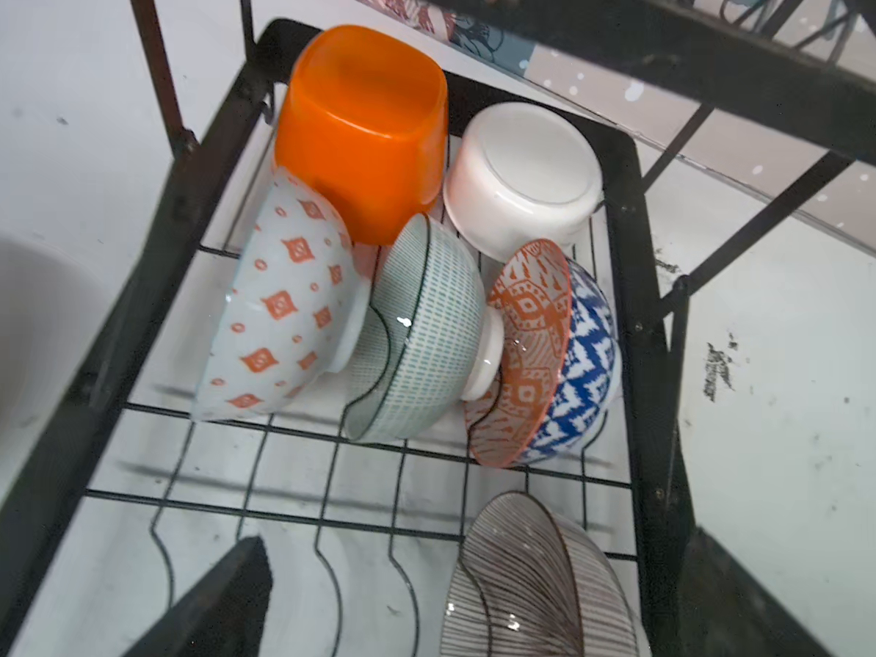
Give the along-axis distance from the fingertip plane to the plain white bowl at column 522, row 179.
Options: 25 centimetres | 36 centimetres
25 centimetres

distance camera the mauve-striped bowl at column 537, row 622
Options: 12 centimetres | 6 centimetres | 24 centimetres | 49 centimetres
24 centimetres

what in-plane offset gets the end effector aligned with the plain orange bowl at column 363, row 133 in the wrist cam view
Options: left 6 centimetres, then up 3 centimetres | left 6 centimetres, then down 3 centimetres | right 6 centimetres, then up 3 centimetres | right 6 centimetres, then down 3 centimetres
left 6 centimetres, then up 3 centimetres

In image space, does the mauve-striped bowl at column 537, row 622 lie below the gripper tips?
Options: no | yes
yes

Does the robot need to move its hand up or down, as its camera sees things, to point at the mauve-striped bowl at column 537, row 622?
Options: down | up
down

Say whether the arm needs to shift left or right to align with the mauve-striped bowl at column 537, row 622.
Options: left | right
right

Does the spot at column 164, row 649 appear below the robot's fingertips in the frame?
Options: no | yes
yes

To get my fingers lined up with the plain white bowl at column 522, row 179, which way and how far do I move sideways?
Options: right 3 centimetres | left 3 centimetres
right 3 centimetres

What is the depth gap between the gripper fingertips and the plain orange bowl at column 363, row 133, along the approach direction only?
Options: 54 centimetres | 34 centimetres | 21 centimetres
21 centimetres

